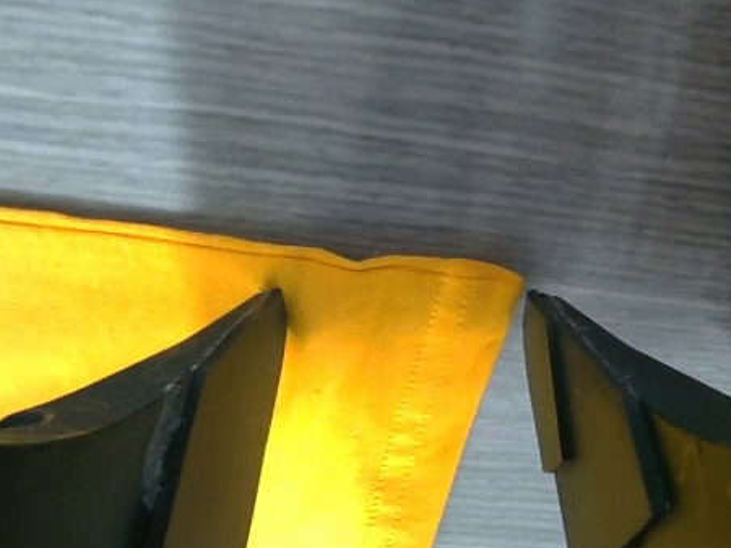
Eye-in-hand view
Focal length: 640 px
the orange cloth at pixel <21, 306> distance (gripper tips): 8.9 centimeters.
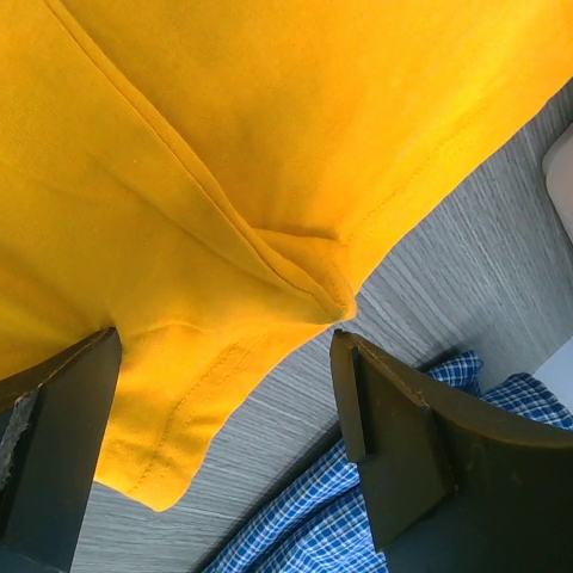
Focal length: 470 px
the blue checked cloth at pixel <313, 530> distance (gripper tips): 14.5 centimeters.
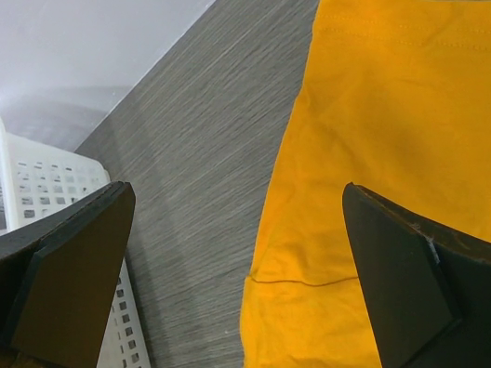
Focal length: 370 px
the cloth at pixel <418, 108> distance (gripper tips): 9.7 centimeters.
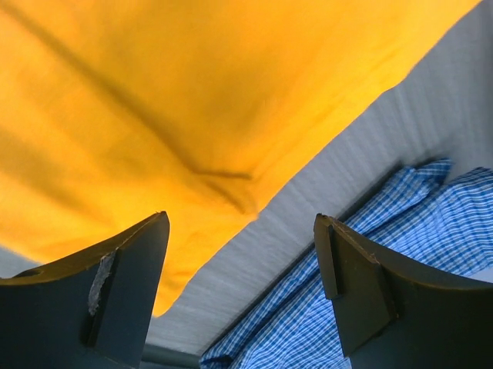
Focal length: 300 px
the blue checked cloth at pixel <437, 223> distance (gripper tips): 20.1 centimeters.
